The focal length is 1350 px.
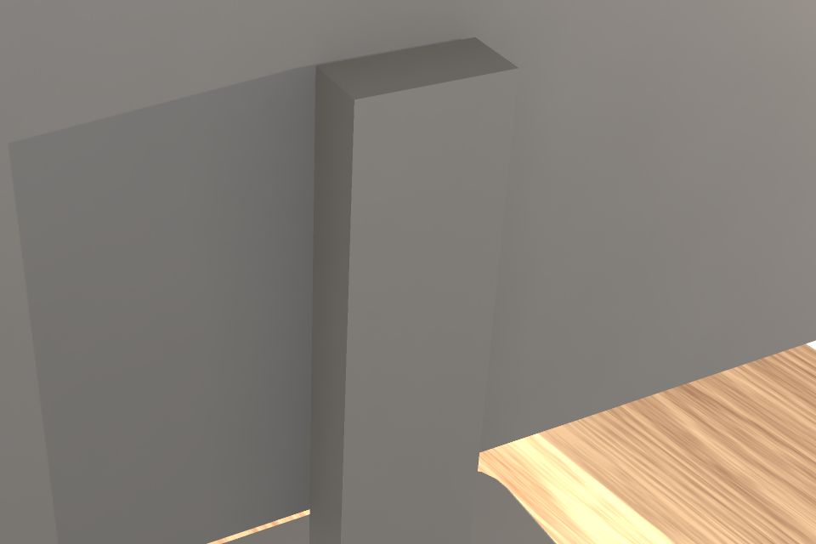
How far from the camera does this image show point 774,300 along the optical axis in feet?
1.870

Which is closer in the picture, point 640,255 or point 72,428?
point 72,428

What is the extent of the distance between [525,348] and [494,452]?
187mm

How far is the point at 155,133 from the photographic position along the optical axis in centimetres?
38.3

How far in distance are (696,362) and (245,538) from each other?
0.216 meters

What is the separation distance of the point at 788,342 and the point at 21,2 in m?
0.376

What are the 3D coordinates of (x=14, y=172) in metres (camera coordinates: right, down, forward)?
(-0.107, -0.027, 0.367)

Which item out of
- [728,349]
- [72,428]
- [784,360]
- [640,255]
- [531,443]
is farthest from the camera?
[784,360]

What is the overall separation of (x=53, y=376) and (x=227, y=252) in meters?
0.064

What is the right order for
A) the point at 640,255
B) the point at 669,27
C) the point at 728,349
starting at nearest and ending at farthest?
the point at 669,27
the point at 640,255
the point at 728,349

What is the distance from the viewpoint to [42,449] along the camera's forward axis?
1.376 feet

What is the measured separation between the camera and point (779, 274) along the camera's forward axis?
562 millimetres

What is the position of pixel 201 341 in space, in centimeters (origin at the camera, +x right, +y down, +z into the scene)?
(-6.6, 2.2, 42.9)

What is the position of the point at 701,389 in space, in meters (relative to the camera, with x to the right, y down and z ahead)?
(0.160, 0.064, 0.736)

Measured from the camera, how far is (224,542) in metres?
0.607

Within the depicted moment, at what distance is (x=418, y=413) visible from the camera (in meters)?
0.456

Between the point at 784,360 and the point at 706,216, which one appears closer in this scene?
the point at 706,216

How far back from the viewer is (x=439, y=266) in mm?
427

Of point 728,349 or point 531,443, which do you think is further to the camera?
point 531,443

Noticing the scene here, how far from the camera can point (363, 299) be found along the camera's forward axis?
41.8cm

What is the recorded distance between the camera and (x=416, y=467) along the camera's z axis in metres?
0.470

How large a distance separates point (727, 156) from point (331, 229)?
0.175 meters

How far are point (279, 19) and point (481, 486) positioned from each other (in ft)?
1.062
